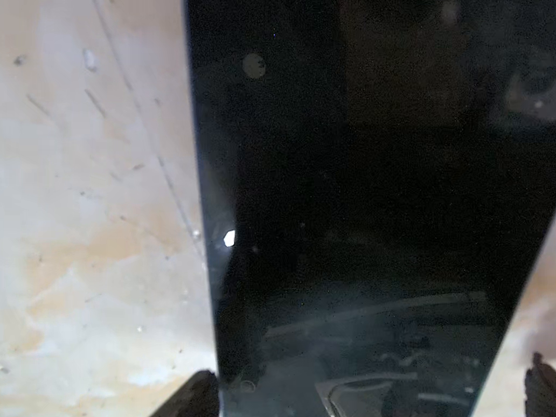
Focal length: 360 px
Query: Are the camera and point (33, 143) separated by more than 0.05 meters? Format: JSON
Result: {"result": true}
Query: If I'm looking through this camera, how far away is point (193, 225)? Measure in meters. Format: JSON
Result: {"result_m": 0.097}
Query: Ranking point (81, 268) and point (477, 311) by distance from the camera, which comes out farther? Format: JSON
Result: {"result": "point (81, 268)"}
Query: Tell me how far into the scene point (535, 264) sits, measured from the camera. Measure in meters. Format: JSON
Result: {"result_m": 0.073}
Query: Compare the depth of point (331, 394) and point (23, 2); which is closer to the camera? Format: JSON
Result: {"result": "point (23, 2)"}
